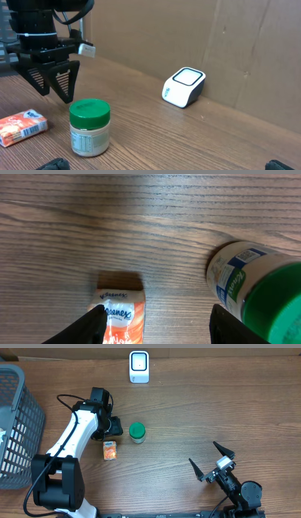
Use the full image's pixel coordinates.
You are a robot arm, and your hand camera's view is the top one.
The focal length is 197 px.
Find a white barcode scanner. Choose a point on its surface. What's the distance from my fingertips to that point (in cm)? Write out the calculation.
Where the fingertips would meet: at (171, 169), depth ~ 9.5 cm
White barcode scanner: at (183, 87), depth ~ 56.5 cm
Ahead = object depth - fingertip depth = 56.5 - 9.5 = 47.0 cm
Right of the fingertips ~ 3.4 cm
Down from the fingertips ~ -6.1 cm
Total distance = sqrt(ahead**2 + right**2 + down**2) = sqrt(47.0**2 + 3.4**2 + (-6.1)**2) = 47.5 cm
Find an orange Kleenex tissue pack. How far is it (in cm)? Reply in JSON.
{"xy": [16, 127], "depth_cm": 34.8}
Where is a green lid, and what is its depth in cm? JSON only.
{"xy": [88, 127], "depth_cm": 31.8}
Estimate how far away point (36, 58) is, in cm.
31.7
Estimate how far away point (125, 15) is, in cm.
82.1
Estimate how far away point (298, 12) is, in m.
0.48
